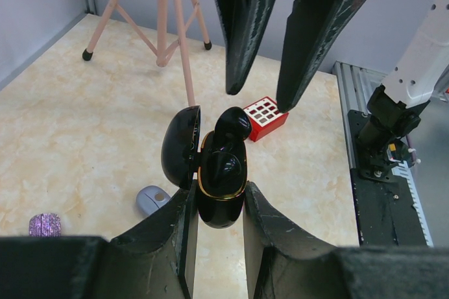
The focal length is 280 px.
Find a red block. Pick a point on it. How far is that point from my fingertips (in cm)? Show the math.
Where the fingertips would meet: pixel (219, 189), depth ~ 14.9 cm
Red block: pixel (266, 119), depth ~ 56.3 cm
Forward = object depth - fingertip depth = 56.3 - 14.9 = 41.4 cm
Right of the fingertips ~ 9.5 cm
Down from the fingertips ~ -8.8 cm
Straight-line distance = sqrt(forward**2 + right**2 + down**2) = sqrt(41.4**2 + 9.5**2 + (-8.8)**2) = 43.4 cm
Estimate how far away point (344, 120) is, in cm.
65.0
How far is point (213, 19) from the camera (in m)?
0.762
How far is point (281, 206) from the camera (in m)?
0.479
